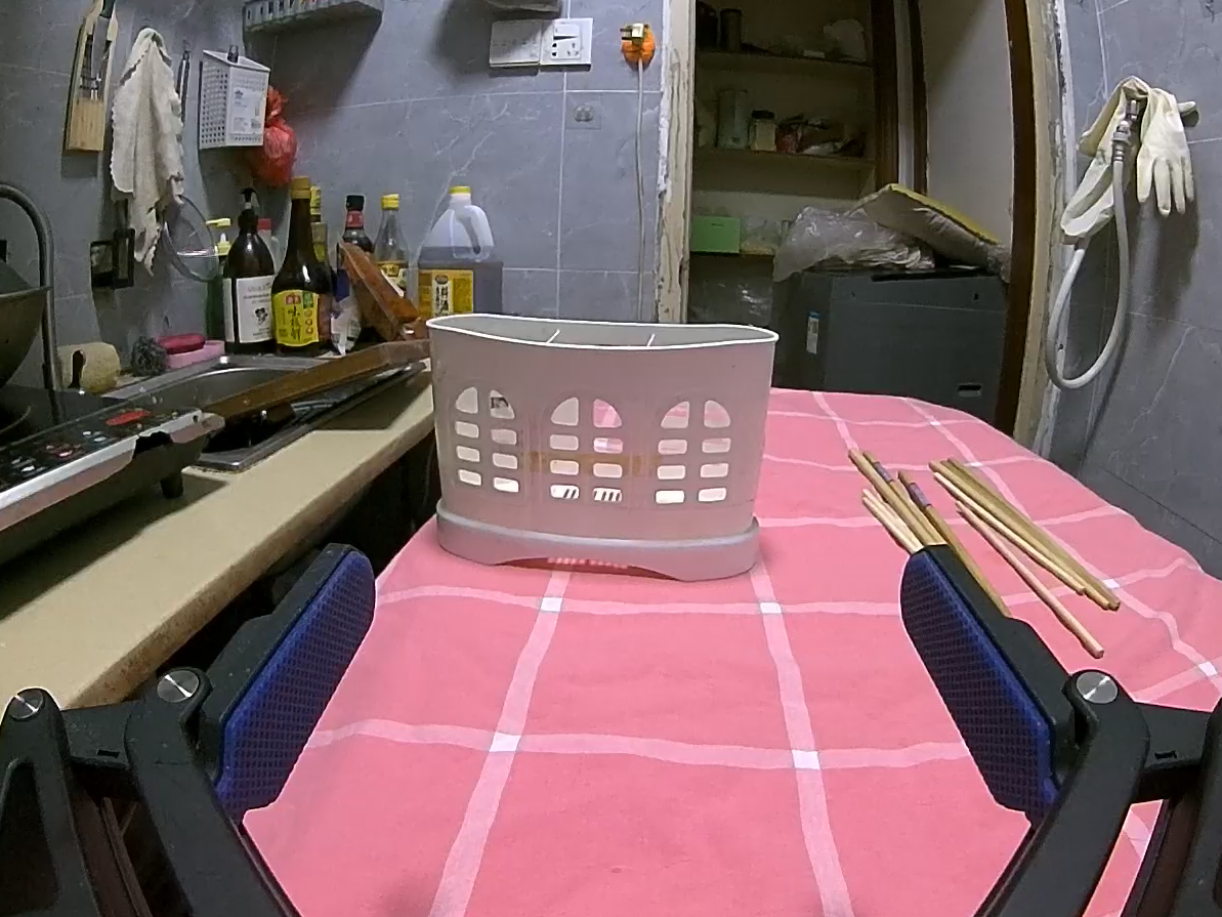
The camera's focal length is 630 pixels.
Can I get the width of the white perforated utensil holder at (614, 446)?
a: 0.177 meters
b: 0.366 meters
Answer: a: 0.177 meters
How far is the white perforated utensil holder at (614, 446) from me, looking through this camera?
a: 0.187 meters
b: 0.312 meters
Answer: b: 0.312 meters
